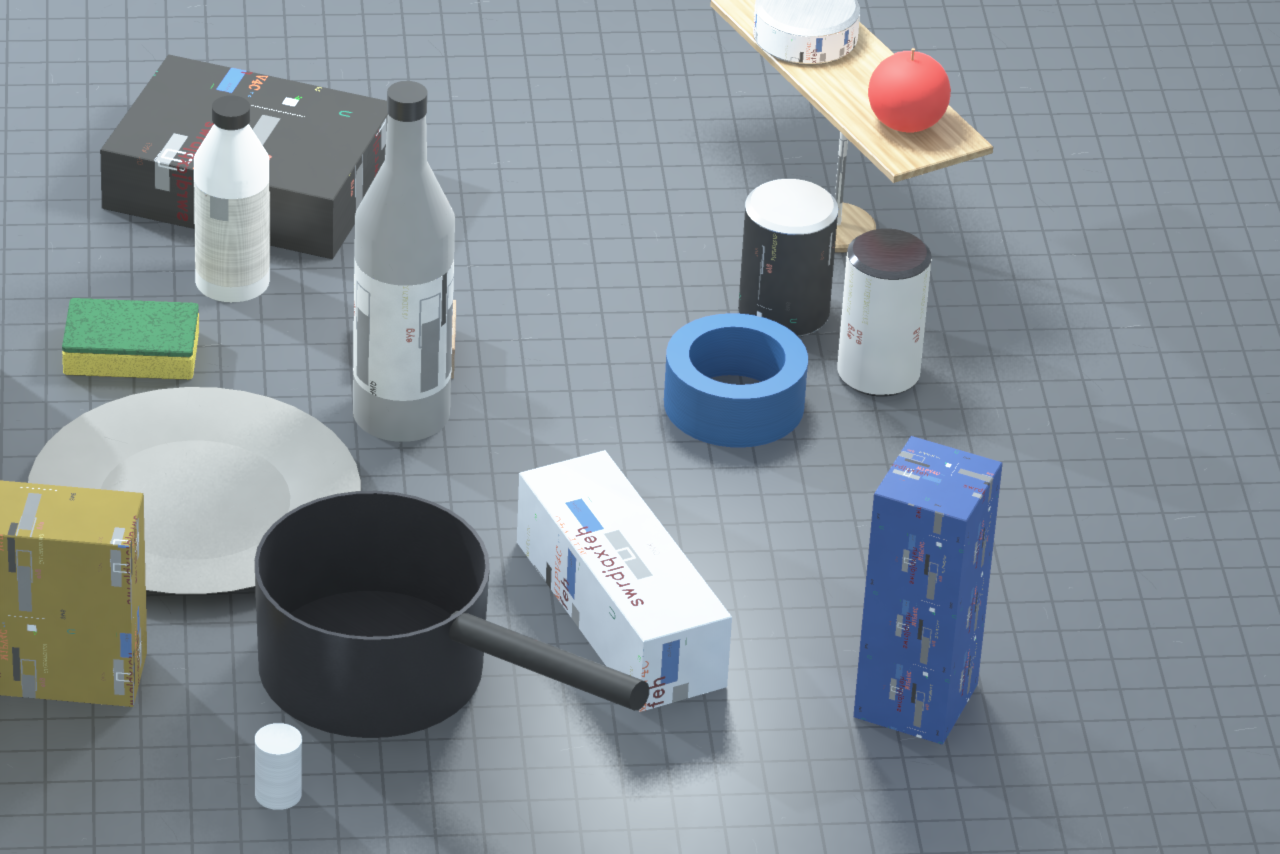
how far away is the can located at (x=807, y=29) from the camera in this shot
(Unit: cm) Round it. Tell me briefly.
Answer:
Along the camera's viewing axis, the can located at (x=807, y=29) is 400 centimeters out.
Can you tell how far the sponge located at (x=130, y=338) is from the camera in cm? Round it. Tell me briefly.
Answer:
The sponge located at (x=130, y=338) appears at a camera distance of 390 centimeters.
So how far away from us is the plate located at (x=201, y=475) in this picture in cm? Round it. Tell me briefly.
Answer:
The camera is separated from the plate located at (x=201, y=475) by 381 centimeters.
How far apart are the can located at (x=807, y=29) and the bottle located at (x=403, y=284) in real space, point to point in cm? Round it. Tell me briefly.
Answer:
The distance from the can located at (x=807, y=29) to the bottle located at (x=403, y=284) is 44 centimeters.
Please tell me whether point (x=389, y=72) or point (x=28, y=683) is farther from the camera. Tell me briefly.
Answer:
Comparing how far point (x=389, y=72) and point (x=28, y=683) are from the camera, the farther is point (x=389, y=72).
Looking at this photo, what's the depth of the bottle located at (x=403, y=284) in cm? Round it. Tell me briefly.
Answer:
From the lens, the bottle located at (x=403, y=284) is about 377 centimeters away.
